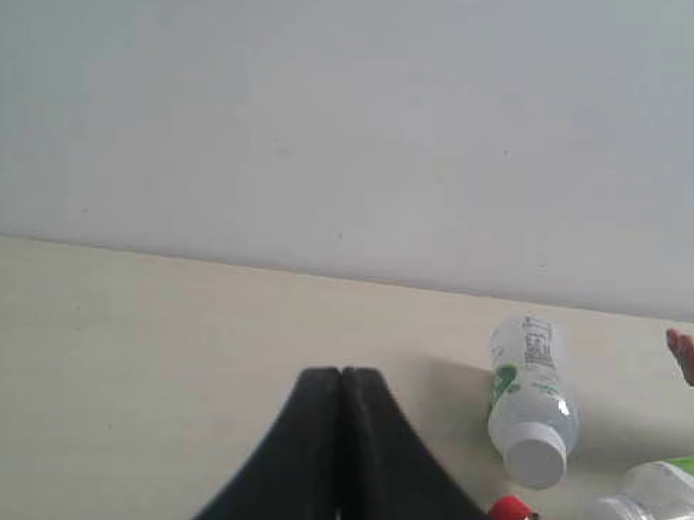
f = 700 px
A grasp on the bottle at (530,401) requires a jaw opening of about 2.2 inches.
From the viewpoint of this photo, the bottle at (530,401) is 18.5 inches away.
